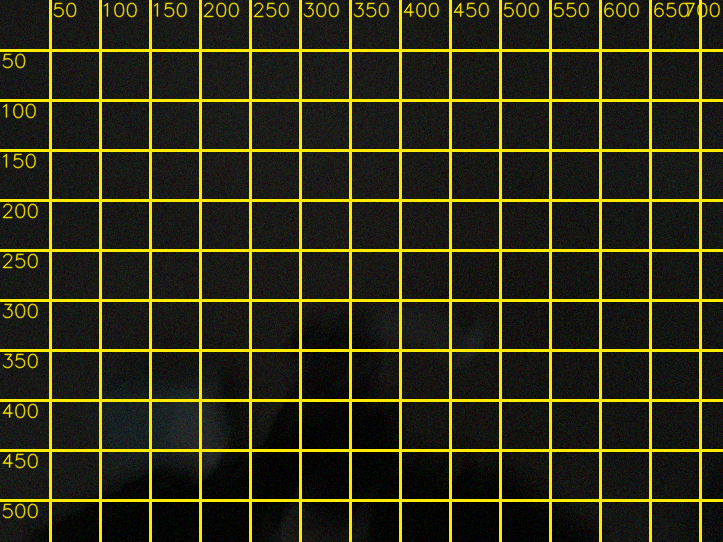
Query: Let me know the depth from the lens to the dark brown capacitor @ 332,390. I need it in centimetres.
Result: Maybe 12.8 cm.
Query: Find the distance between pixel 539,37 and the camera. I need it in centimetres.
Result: Roughly 32.7 cm.
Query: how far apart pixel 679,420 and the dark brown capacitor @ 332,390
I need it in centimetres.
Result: Close to 41.1 cm.
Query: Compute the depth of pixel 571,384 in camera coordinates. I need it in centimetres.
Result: 39.9 cm or so.
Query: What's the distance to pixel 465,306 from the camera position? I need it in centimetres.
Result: Close to 39.2 cm.
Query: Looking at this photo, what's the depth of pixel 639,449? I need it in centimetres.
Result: Roughly 40.8 cm from the viewpoint.
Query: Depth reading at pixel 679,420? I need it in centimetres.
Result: Roughly 39.5 cm from the viewpoint.
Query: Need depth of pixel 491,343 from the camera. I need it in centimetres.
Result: Somewhere near 39.8 cm.
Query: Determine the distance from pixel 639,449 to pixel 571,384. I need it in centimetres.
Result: 9.5 cm
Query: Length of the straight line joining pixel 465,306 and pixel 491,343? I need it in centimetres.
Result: Just about 4.3 cm.
